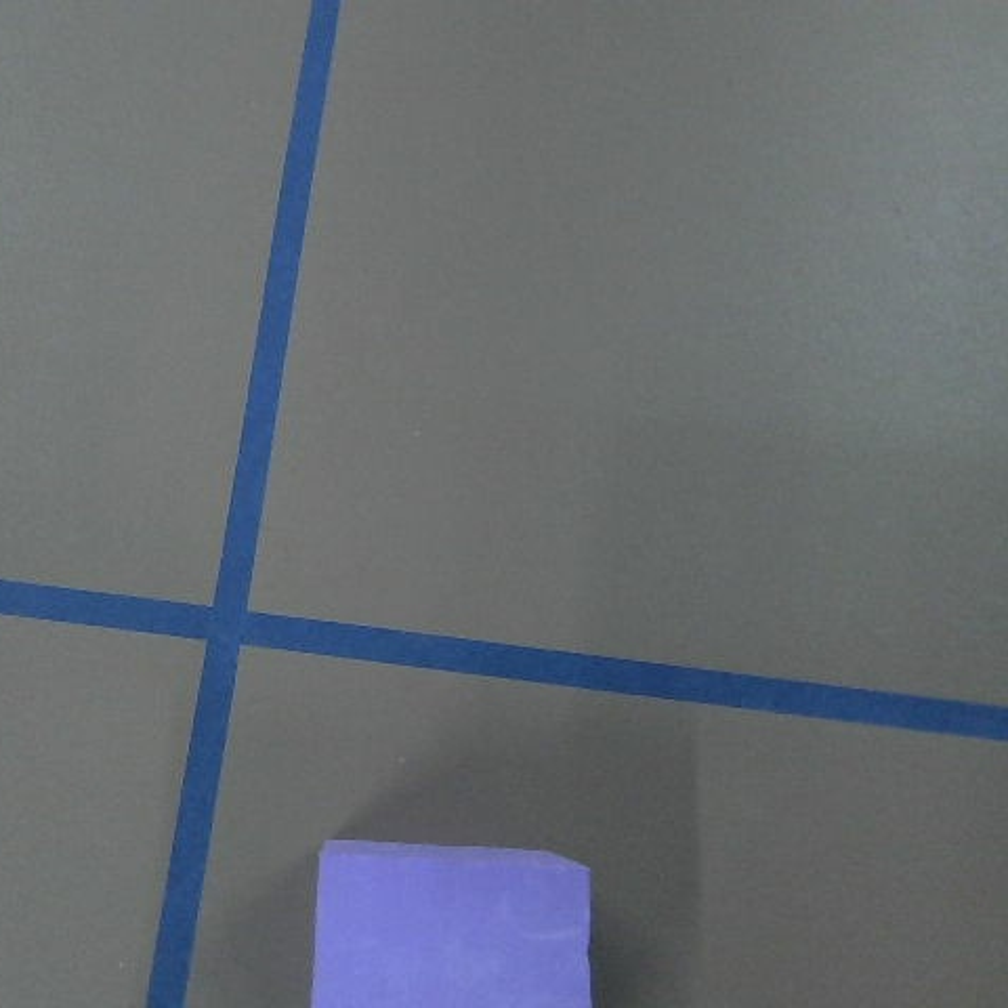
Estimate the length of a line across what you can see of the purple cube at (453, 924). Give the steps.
Physical size ≈ 5.9 cm
Opposite edges: (318, 924), (589, 924)
Apparent size = 589 − 318 = 271 px
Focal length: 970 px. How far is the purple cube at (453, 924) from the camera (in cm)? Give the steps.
Distance from the camera = focal length × physical size / apparent size = 970 × 5.9 / 271 = 21.1 cm
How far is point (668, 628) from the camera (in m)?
0.290
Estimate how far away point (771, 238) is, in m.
0.324
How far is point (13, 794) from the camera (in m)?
0.274
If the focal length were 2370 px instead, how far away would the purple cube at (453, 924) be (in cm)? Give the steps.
Distance from the camera = focal length × physical size / apparent size = 2370 × 5.9 / 271 = 51.6 cm
